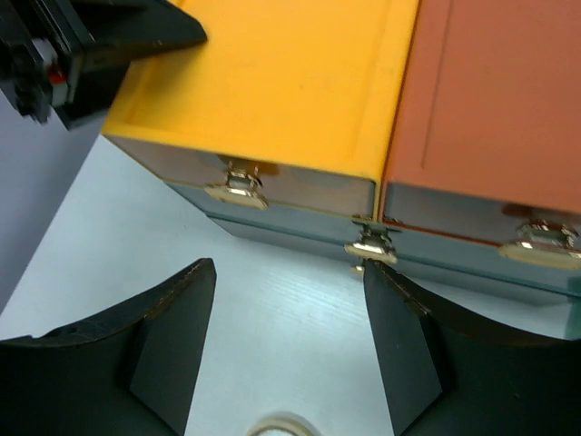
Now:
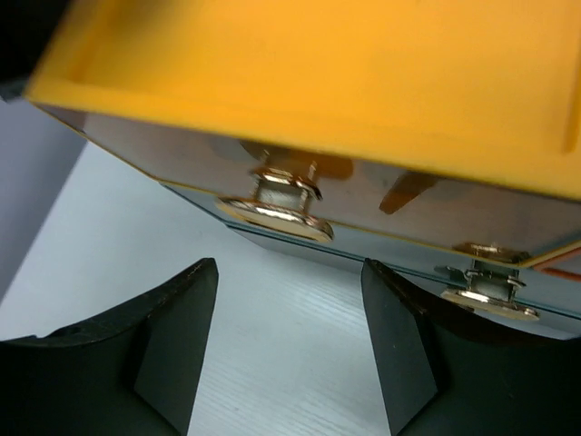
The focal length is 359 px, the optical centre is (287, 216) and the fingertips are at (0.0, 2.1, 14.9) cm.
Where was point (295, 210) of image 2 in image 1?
[245, 191]
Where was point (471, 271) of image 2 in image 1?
[364, 232]
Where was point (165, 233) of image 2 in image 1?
[155, 229]
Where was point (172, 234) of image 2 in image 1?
[161, 229]
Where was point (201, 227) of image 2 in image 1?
[185, 222]
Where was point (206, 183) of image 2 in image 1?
[193, 179]
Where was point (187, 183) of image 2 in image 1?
[183, 180]
